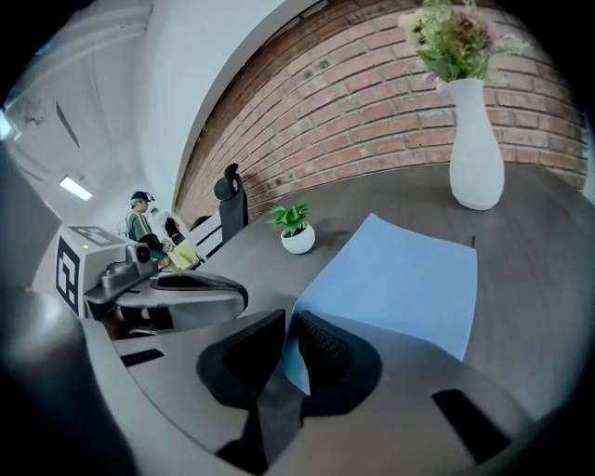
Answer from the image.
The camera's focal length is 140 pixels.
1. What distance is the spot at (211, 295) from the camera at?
Approx. 97 millimeters
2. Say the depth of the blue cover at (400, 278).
Approx. 137 millimeters
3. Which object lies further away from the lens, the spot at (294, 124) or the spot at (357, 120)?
The spot at (294, 124)
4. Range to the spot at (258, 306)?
Approx. 207 millimeters
